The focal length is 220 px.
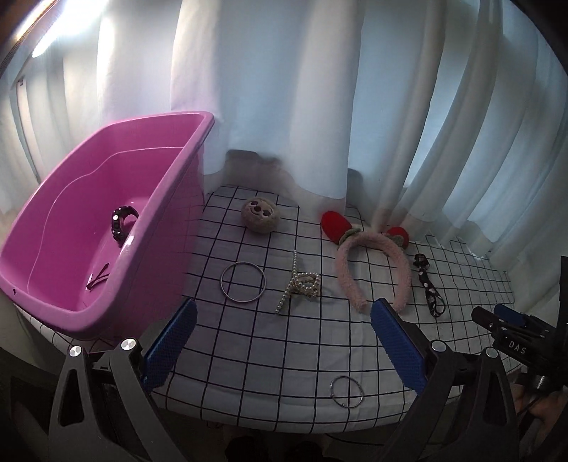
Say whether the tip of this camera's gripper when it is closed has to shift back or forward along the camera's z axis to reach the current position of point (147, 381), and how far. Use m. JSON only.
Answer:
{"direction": "back", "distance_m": 0.077}

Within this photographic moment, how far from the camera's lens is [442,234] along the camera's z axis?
443mm

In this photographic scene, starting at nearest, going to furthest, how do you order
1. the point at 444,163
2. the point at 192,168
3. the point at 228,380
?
1. the point at 228,380
2. the point at 192,168
3. the point at 444,163

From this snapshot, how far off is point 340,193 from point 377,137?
136 millimetres

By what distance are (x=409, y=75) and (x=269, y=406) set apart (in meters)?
0.515

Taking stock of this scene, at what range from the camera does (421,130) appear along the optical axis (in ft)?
0.866

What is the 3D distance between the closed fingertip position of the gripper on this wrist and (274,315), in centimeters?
19.2

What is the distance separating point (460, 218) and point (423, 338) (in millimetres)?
481

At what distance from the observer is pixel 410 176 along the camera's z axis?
0.415 metres

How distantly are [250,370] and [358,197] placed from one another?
41.1 centimetres

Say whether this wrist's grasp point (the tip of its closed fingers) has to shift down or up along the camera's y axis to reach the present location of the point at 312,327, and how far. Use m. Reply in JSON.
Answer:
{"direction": "down", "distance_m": 0.097}

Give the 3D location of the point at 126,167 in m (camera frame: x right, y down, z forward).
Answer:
(-0.325, -0.145, 0.347)

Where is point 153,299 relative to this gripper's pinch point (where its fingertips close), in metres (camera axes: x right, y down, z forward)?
(-0.132, 0.028, 0.055)

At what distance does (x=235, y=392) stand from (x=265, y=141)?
0.436 metres

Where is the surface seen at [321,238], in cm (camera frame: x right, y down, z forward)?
(7.1, 0.3, 41.5)

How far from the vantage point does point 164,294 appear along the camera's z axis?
0.729 ft

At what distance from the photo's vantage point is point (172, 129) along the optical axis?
0.317 metres

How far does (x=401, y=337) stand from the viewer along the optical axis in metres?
0.076

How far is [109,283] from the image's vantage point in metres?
0.104

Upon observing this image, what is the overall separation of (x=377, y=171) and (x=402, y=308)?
25.4cm

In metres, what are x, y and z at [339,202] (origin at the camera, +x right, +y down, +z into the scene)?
(0.104, -0.066, 0.402)

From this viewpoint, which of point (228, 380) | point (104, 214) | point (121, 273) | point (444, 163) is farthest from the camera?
point (104, 214)

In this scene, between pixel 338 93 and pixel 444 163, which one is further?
pixel 444 163

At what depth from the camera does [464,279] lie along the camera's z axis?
0.393 m

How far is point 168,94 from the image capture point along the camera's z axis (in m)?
0.322

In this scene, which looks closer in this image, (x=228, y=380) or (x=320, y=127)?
(x=228, y=380)
